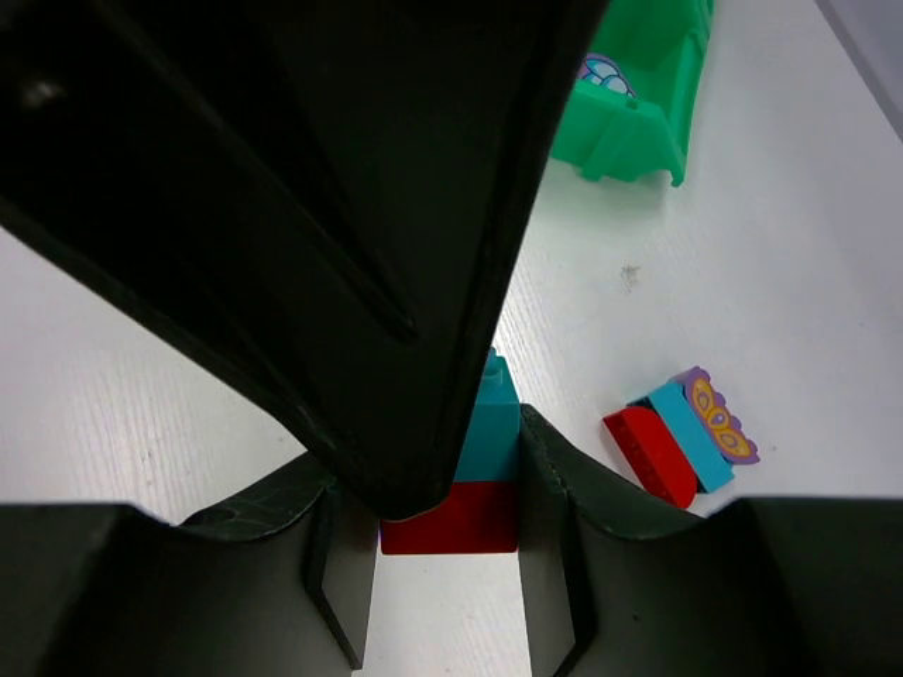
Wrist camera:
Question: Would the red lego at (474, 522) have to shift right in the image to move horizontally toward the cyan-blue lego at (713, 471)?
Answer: yes

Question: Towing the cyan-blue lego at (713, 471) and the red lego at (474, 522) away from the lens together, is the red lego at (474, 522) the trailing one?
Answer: yes

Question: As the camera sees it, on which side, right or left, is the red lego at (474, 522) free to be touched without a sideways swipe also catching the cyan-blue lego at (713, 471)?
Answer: left

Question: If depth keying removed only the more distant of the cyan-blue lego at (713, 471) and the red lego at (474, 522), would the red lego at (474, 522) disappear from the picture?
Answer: no

